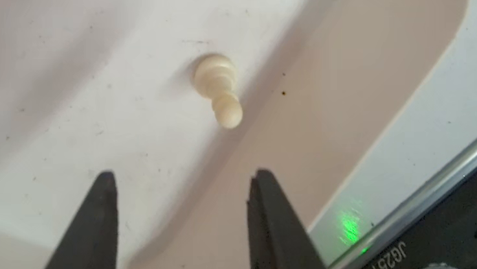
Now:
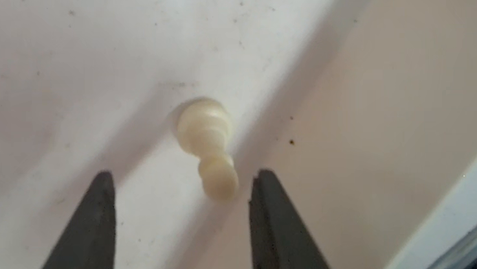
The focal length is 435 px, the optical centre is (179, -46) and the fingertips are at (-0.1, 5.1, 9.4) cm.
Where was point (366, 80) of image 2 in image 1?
[342, 42]
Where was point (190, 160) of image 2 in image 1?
[204, 101]
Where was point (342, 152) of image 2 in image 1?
[322, 97]
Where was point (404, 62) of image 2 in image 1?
[370, 28]
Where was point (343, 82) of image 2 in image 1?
[325, 45]
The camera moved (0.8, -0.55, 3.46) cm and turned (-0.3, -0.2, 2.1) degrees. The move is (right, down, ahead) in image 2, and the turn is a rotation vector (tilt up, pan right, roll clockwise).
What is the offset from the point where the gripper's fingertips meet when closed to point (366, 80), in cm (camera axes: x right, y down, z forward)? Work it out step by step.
In image 1: (342, 42)
Lens distortion: small
With the camera's turn undone = (342, 42) rotated by (0.3, 0.2, -2.1) degrees = (347, 34)
Shift in y = 34 - 80 = -46 px
Pixels from centre = 34 - (-46) = 80 px
Depth = (focal length × move down - pixels from centre × move ahead) / shift = (435 × (-0.55) - 80 × 3.46) / (-46) = (-239.25 - 276.8) / (-46) = -516.05 / (-46) = 11.2 cm
Right of the camera ≈ 4.8 cm
Down from the camera ≈ 3.0 cm
From the fingertips = (right, down, depth) - fingertips = (4.8, 3.0, 11.2) - (-0.1, 5.1, 9.4) = (4.9, -2.1, 1.8) cm
Between the fingers? no
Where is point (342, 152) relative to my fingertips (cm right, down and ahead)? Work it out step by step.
In image 1: (322, 97)
Lens distortion: small
With the camera's turn undone = (322, 97) rotated by (0.3, 0.2, -2.1) degrees = (329, 89)
Shift in y = 89 - 152 = -63 px
Pixels from centre = 89 - (-46) = 135 px
Depth = (focal length × move down - pixels from centre × move ahead) / shift = (435 × (-0.55) - 135 × 3.46) / (-63) = (-239.25 - 467.1) / (-63) = -706.35 / (-63) = 11.2 cm
Right of the camera ≈ 4.2 cm
Down from the camera ≈ 4.8 cm
From the fingertips = (right, down, depth) - fingertips = (4.2, 4.8, 11.2) - (-0.1, 5.1, 9.4) = (4.3, -0.3, 1.8) cm
Between the fingers? no
